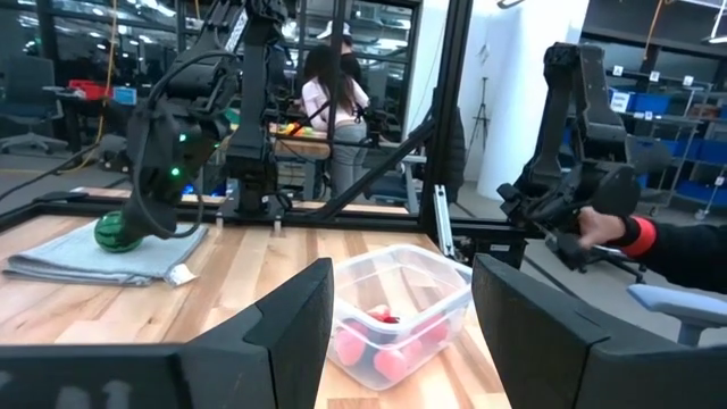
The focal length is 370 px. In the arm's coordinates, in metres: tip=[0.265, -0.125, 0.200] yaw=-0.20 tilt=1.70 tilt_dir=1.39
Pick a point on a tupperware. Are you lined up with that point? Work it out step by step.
Tupperware: pixel (398, 300)
Where the gripper would land if lowered straight down: below the picture
Error right in the picture: about 0.056 m
Error up in the picture: about 0.338 m
Picture right, in the arm's axes = (cos(yaw), sin(yaw)) = (cos(-0.20), sin(-0.20)) = (0.980, -0.199)
Picture up, in the arm's axes = (-sin(yaw), cos(yaw)) = (0.199, 0.980)
Move = error right * picture right + error up * picture up = 0.056 * (0.980, -0.199) + 0.338 * (0.199, 0.980) = (0.122, 0.320) m
Goal = tip + move = (0.265, -0.125) + (0.122, 0.320) = (0.387, 0.195) m
Distance to move = sqrt(0.122^2 + 0.320^2) = 0.342 m
Lined up (within 0.02 m)? 0.342 >= 0.02, so no
